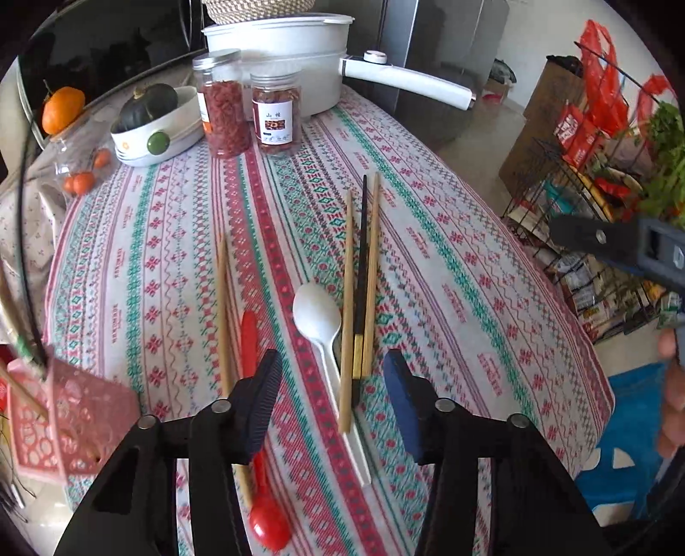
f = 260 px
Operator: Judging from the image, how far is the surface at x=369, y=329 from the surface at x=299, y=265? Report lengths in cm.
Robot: 8.3 cm.
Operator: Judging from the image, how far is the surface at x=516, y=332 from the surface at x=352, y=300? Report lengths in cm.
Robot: 16.3 cm.
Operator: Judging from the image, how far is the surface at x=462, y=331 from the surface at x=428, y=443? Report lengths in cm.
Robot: 16.6 cm.
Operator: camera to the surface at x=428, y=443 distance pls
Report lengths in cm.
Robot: 6.3 cm.
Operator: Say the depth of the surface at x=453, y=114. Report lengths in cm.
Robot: 78.1 cm.
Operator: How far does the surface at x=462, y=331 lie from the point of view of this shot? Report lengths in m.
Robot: 0.207 m.
